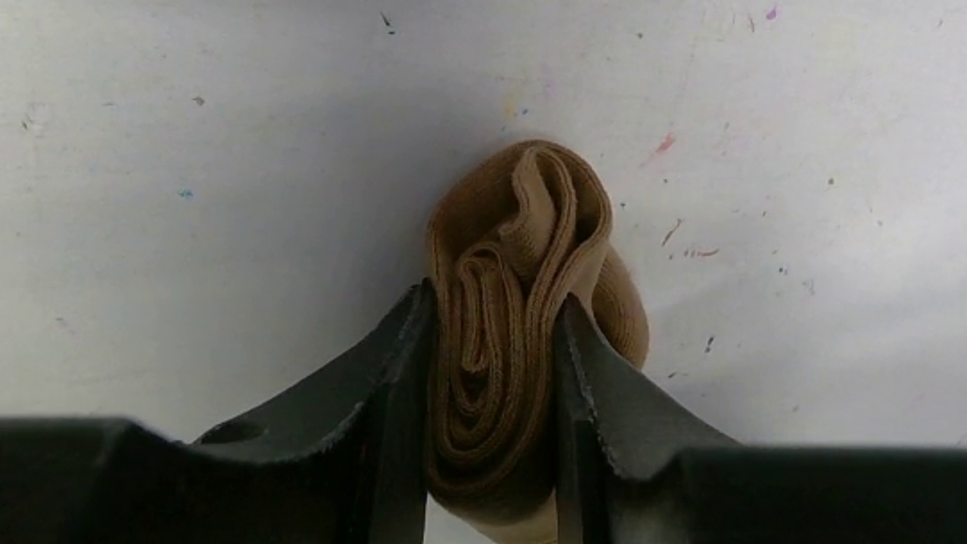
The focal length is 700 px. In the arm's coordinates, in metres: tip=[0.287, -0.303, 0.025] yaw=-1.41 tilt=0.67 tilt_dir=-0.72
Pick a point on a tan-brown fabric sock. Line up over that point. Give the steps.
Tan-brown fabric sock: pixel (519, 235)
Spot straight below the gripper: (498, 306)
Error right in the image ≈ 0.001 m
Error up in the image ≈ 0.019 m
Image right, in the arm's axes = (cos(yaw), sin(yaw)) = (cos(-1.41), sin(-1.41)) = (0.160, -0.987)
Image up, in the arm's axes = (-sin(yaw), cos(yaw)) = (0.987, 0.160)
Move = error right · image right + error up · image up = 0.001 · (0.160, -0.987) + 0.019 · (0.987, 0.160) = (0.019, 0.002) m
Target = tip + move = (0.287, -0.303) + (0.019, 0.002) = (0.306, -0.301) m
Length of the move = √(0.019² + 0.002²) = 0.019 m
Already lined up (within 0.02 m)? 0.019 < 0.02, so yes
